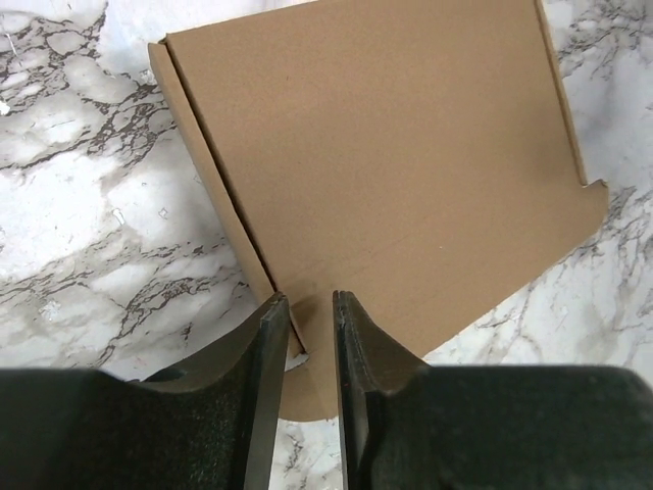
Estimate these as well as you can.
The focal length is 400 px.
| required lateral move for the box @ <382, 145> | right |
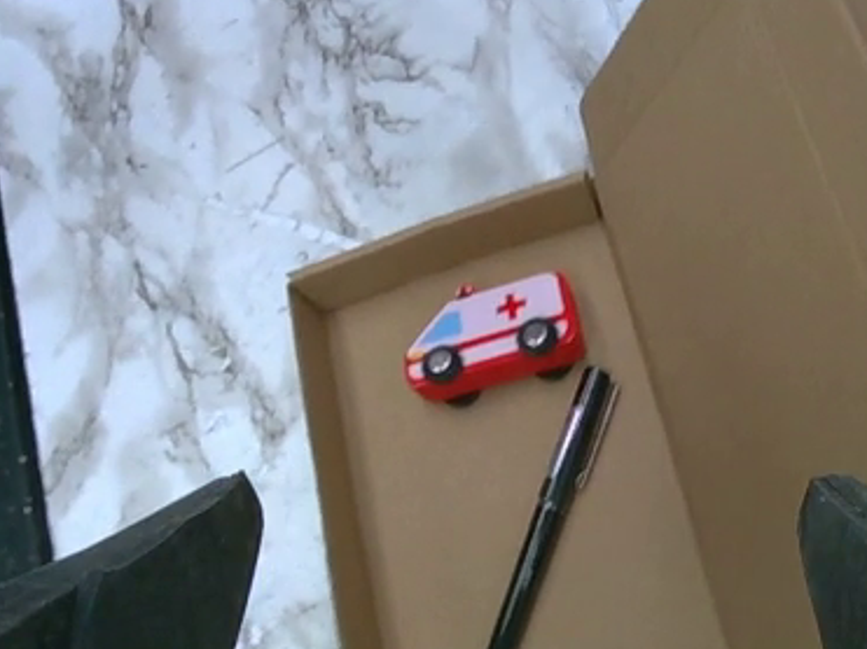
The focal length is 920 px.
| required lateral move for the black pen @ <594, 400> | right |
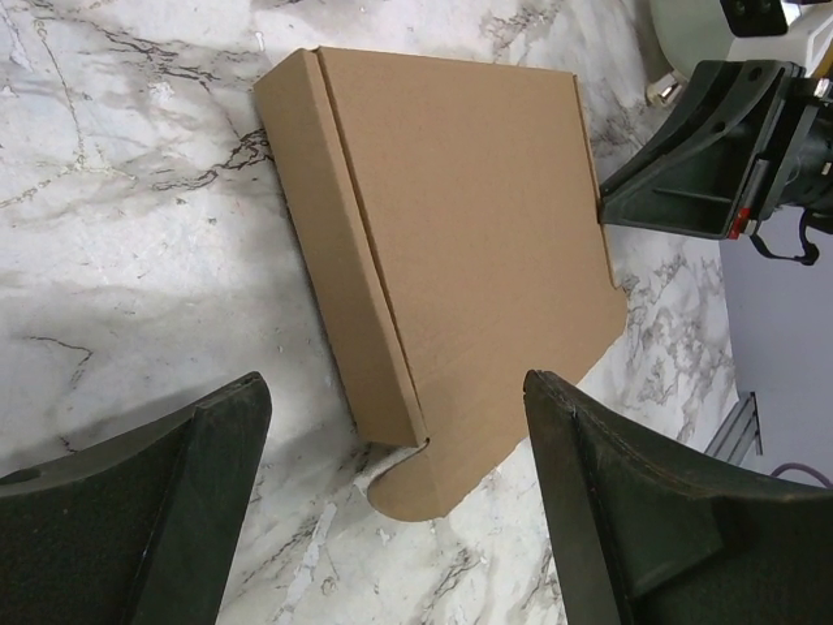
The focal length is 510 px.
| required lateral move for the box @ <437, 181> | right |
